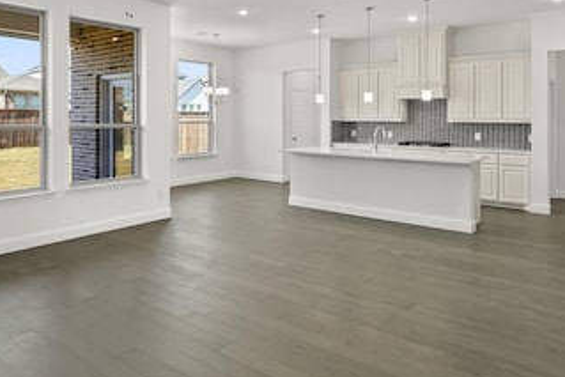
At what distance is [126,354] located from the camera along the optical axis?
9.53ft

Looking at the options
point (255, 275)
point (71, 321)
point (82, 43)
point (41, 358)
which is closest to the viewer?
point (41, 358)

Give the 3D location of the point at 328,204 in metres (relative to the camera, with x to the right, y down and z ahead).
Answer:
(0.61, 0.19, 7.48)

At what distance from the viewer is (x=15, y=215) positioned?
4.69 metres

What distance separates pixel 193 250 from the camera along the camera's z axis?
16.7ft

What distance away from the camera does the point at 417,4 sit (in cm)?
669

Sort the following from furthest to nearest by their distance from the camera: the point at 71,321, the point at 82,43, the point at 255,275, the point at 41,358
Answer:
the point at 82,43 > the point at 255,275 > the point at 71,321 > the point at 41,358

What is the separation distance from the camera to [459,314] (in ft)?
12.7

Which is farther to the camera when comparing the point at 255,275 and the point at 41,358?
the point at 255,275

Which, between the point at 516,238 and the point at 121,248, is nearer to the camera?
the point at 121,248

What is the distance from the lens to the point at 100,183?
5578 mm

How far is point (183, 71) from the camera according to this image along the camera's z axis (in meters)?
9.42

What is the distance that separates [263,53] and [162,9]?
14.7 feet

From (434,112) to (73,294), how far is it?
23.5 ft

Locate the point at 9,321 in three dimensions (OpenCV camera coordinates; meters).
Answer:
(-1.87, 0.91, 3.20)

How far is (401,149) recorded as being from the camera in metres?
7.96

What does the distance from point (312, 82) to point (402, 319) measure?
7.21 m

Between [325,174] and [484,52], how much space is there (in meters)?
3.58

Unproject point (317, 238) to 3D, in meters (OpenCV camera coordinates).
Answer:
(0.35, 0.53, 5.85)

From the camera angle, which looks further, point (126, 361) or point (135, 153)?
point (135, 153)

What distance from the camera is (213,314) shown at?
3.55 m

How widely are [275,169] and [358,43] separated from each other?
10.1 feet

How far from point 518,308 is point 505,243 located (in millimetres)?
2077
